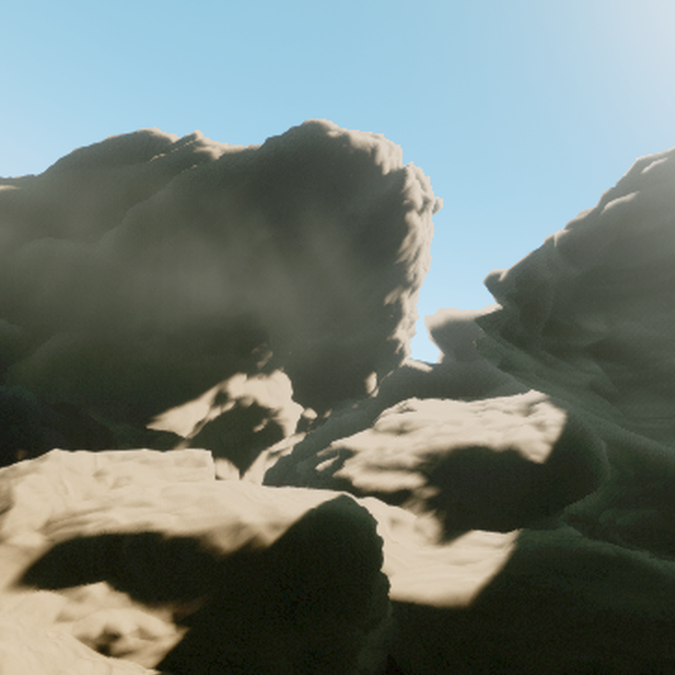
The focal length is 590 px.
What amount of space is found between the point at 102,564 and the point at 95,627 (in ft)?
5.00

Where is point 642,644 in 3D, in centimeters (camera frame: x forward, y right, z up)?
(1972, 1023, -1010)

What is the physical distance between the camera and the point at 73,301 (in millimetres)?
39587

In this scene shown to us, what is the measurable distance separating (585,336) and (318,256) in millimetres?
31296

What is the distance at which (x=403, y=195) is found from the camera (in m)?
44.3

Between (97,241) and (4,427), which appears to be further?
(97,241)

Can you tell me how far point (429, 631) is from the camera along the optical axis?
2441cm

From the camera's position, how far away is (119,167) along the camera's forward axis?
53948 mm

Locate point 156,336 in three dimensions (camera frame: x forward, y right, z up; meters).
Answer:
(36.51, -10.08, 0.34)

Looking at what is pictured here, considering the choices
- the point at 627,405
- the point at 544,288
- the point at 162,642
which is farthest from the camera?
the point at 627,405

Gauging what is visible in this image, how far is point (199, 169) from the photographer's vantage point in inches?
1655

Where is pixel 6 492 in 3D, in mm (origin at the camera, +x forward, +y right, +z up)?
(13430, -6397, -2930)

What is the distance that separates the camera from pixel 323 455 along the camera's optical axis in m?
52.2

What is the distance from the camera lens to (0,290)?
42.2 m

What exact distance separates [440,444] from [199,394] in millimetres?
14320

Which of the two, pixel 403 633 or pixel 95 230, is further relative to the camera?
pixel 95 230

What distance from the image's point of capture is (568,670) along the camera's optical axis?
20.2 meters

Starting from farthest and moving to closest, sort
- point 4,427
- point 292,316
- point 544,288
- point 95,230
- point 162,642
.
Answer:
point 95,230
point 292,316
point 4,427
point 544,288
point 162,642

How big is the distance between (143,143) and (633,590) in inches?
2152

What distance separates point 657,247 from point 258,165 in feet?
110

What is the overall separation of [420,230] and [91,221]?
25.2m

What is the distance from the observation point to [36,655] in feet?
32.1

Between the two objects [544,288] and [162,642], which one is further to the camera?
[544,288]
